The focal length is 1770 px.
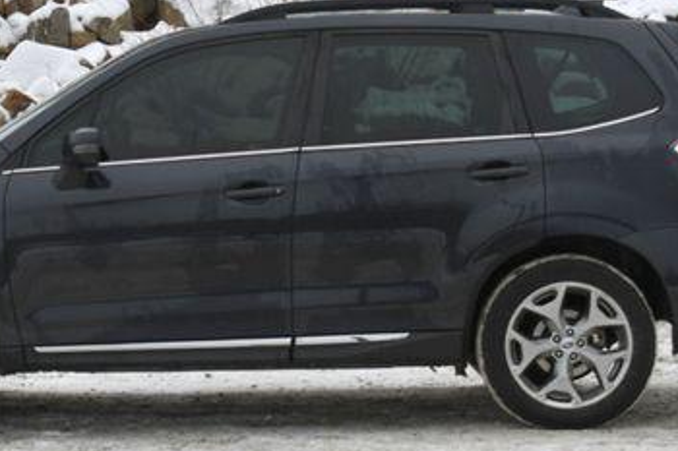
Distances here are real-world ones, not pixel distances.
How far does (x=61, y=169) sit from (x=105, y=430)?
3.62ft

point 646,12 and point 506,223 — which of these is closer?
point 506,223

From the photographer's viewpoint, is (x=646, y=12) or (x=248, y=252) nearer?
(x=248, y=252)

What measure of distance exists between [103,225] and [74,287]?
272 millimetres

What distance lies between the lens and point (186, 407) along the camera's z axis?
7.84 m

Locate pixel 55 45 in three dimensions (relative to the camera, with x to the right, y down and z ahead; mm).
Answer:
(-2987, -1897, 18465)

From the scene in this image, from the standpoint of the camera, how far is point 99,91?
7.18 meters

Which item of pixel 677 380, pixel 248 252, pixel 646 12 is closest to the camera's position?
pixel 248 252

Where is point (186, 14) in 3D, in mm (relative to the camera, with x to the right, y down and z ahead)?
(-1641, -2283, 19023)

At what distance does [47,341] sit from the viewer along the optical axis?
6.99 meters

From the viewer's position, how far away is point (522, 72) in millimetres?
7284

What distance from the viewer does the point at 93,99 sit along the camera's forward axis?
717cm

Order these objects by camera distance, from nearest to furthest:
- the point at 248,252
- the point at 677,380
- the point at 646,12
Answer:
the point at 248,252 < the point at 677,380 < the point at 646,12

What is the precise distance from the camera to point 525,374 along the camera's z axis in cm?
710

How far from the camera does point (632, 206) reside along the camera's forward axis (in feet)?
23.3

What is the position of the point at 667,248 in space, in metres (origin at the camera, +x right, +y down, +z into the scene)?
(1.29, 0.09, 7.08)

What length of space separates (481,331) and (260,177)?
1.07m

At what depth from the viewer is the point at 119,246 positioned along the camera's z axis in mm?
6972

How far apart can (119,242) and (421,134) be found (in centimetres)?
129

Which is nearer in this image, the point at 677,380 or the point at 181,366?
the point at 181,366

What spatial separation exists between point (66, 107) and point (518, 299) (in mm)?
1976

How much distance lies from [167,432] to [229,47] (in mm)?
1599

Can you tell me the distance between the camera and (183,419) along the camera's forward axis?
24.7 feet
